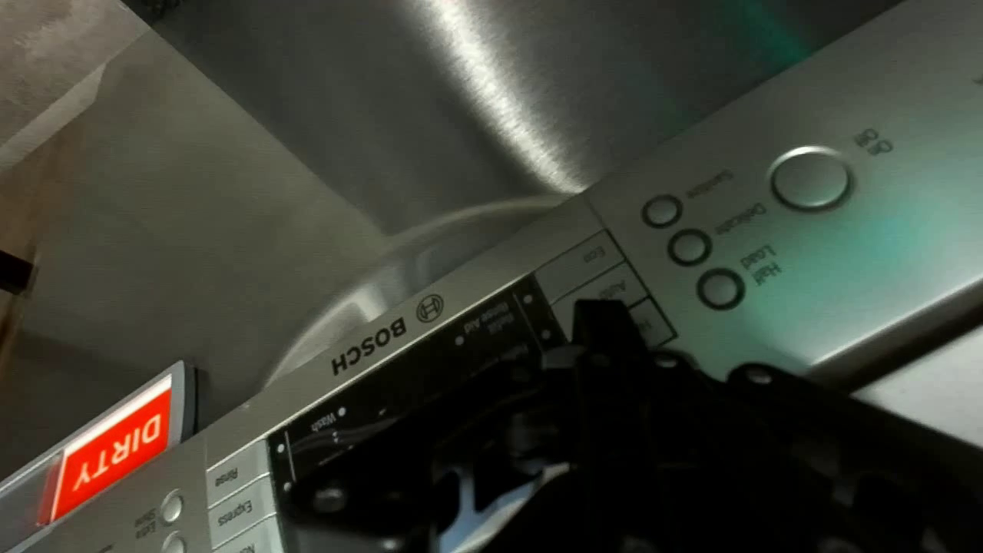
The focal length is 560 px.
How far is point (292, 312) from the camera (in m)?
0.273
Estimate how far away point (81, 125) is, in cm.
69.7
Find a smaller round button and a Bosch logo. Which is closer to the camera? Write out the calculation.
Smaller round button: pixel (691, 246), depth ≈ 17.7 cm
Bosch logo: pixel (431, 304), depth ≈ 20.8 cm
Comparison: 17.7 < 20.8
Answer: smaller round button
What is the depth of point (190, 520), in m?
0.214
